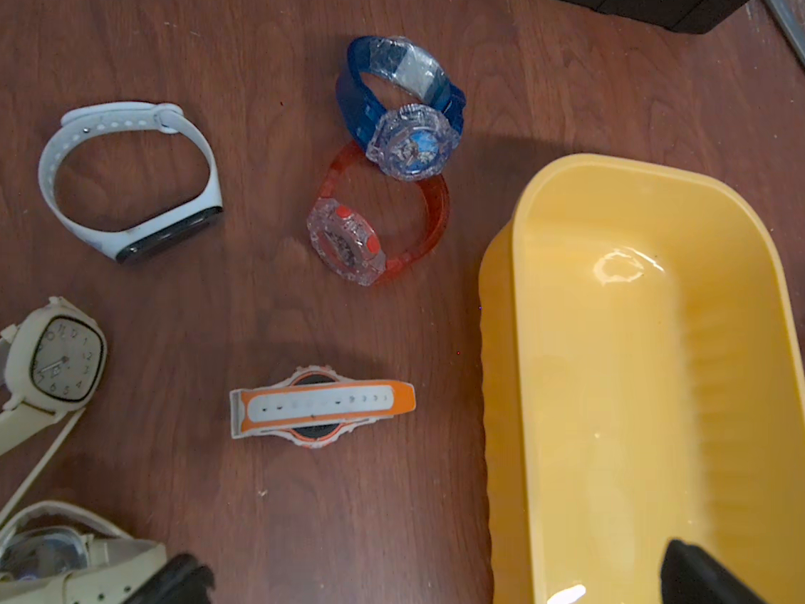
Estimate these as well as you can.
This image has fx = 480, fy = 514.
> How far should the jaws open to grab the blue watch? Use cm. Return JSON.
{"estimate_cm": 7}
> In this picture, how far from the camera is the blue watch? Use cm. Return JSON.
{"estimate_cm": 22}
